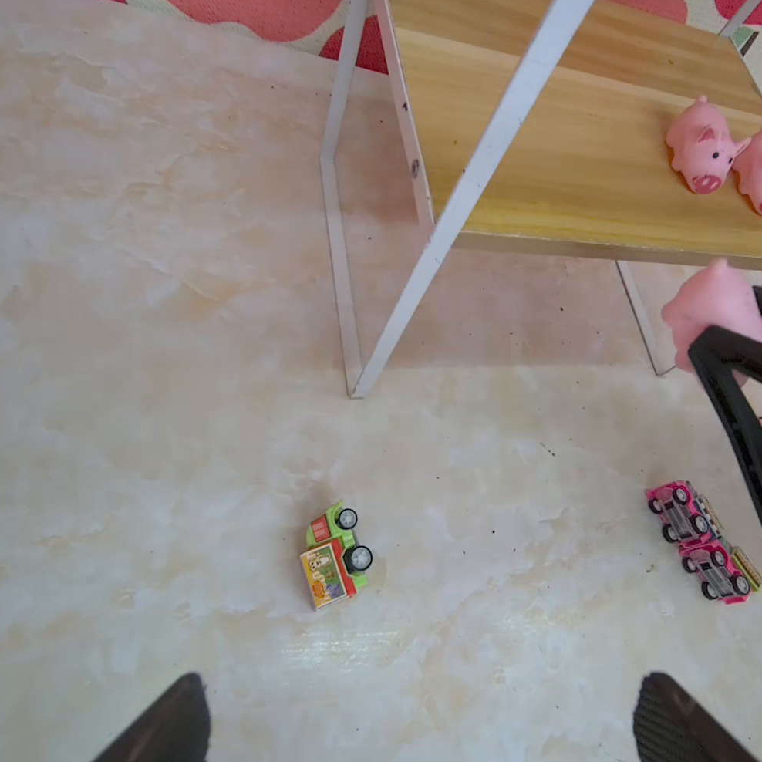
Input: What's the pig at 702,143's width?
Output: 1.7 inches, roughly.
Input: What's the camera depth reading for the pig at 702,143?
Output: 11.2 inches or so.
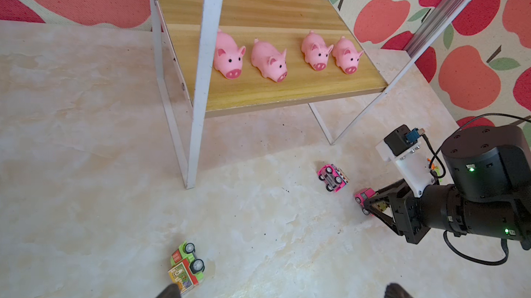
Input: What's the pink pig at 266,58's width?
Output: 1.7 inches, roughly.
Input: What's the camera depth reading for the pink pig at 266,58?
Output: 10.9 inches or so.
